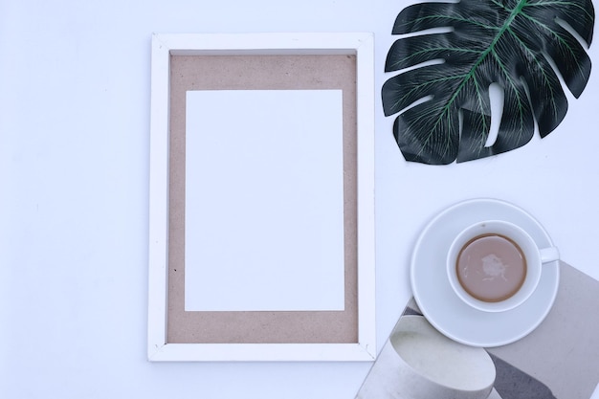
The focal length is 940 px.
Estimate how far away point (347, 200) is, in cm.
90.1
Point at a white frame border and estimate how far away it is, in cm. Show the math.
Pixel: (162, 193)
Edge pixels: (254, 360), (259, 35)
Span in the image = √((259 − 254)² + (360 − 35)²) = 325 px
Real span ≈ 30.9 cm
Depth = focal length × real span ÷ span in the image = 940 × 30.9 ÷ 325 = 89.4 cm
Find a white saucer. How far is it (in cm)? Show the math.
Pixel: (447, 299)
Edge pixels: (437, 216), (514, 341)
Span in the image = √((514 − 437)² + (341 − 216)²) = 147 px
Real span ≈ 13.8 cm
Depth = focal length × real span ÷ span in the image = 940 × 13.8 ÷ 147 = 88.2 cm
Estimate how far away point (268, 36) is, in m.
0.902
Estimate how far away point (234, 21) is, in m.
0.918
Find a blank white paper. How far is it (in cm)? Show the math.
Pixel: (263, 201)
Edge pixels: (263, 310), (265, 90)
Span in the image = √((265 − 263)² + (310 − 90)²) = 220 px
Real span ≈ 21.2 cm
Depth = focal length × real span ÷ span in the image = 940 × 21.2 ÷ 220 = 90.6 cm
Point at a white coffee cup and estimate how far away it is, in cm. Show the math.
Pixel: (496, 265)
Edge pixels: (447, 271), (559, 256)
Span in the image = √((559 − 447)² + (271 − 256)²) = 113 px
Real span ≈ 10.5 cm
Depth = focal length × real span ÷ span in the image = 940 × 10.5 ÷ 113 = 87.3 cm
